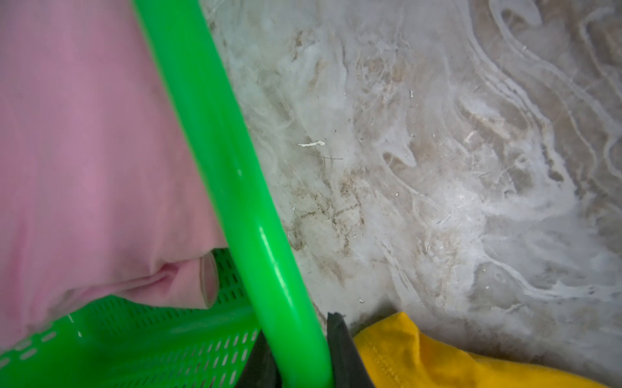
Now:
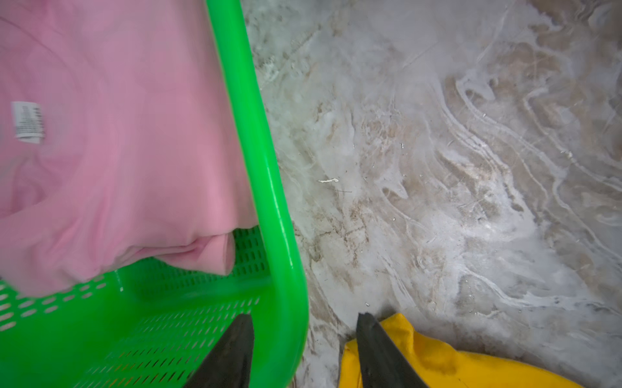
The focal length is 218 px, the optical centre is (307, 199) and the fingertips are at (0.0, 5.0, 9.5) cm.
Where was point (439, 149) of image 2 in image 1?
[460, 97]
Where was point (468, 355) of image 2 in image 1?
[490, 365]
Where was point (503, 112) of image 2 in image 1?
[550, 43]
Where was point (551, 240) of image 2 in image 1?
[594, 217]
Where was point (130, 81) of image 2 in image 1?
out of view
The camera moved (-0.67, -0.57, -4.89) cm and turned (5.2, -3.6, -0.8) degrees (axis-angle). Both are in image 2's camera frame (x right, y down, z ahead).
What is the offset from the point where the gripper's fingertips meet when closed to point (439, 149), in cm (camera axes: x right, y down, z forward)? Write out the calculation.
Match in image 1: (460, 97)
Lens distortion: small
Without the rotation = (460, 97) rotated by (-5.2, 3.6, 0.8) degrees = (476, 118)
Disparity in x = 476 - 439 = 37 px
Pixels from centre = 476 - 307 = 169 px
Depth = (focal length * move right - pixels from centre * move ahead) / disparity = (218 * (-0.67) - 169 * (-4.89)) / 37 = (-146.06 - (-826.41)) / 37 = 680.35 / 37 = 18.4 cm
Right of the camera: about 11.1 cm
Down from the camera: about -4.0 cm
Offset = (right, down, depth) - fingertips = (11.1, -4.0, 18.4) - (0.0, 5.0, 9.5) = (11.1, -9.0, 8.9) cm
Would the fingertips close on that exact spot? no
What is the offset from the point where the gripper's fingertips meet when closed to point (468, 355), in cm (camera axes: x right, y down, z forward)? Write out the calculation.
Match in image 1: (490, 365)
Lens distortion: small
Without the rotation = (490, 365) rotated by (-5.2, 3.6, 0.8) degrees = (529, 414)
Disparity in x = 529 - 468 = 61 px
Pixels from centre = 529 - 307 = 222 px
Depth = (focal length * move right - pixels from centre * move ahead) / disparity = (218 * (-0.67) - 222 * (-4.89)) / 61 = (-146.06 - (-1085.58)) / 61 = 939.52 / 61 = 15.4 cm
Right of the camera: about 11.4 cm
Down from the camera: about 10.4 cm
Offset = (right, down, depth) - fingertips = (11.4, 10.4, 15.4) - (0.0, 5.0, 9.5) = (11.4, 5.4, 5.9) cm
Would the fingertips close on that exact spot? no
